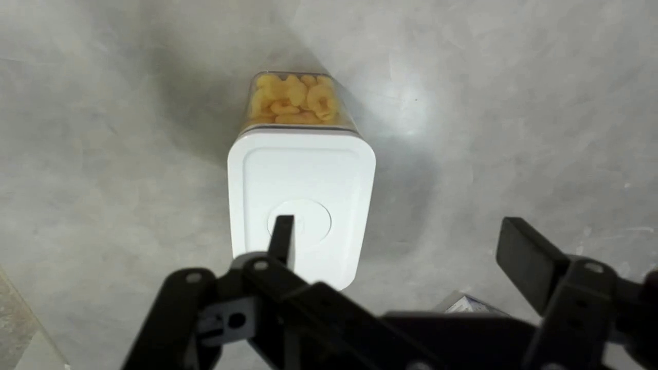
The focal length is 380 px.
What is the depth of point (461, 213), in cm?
52.7
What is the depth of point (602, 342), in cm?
8.0
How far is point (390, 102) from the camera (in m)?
0.418
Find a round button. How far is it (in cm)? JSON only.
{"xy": [311, 215], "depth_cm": 28.9}
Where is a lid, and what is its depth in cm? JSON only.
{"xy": [300, 170], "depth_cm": 26.5}
